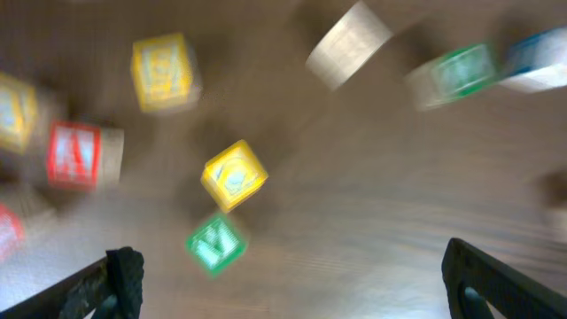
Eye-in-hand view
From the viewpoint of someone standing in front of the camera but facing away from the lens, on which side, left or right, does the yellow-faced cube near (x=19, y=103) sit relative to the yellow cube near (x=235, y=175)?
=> Left.
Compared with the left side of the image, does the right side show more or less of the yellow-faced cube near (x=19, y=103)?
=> Less.
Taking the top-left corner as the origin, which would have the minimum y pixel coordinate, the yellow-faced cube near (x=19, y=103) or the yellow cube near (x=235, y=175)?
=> The yellow-faced cube.
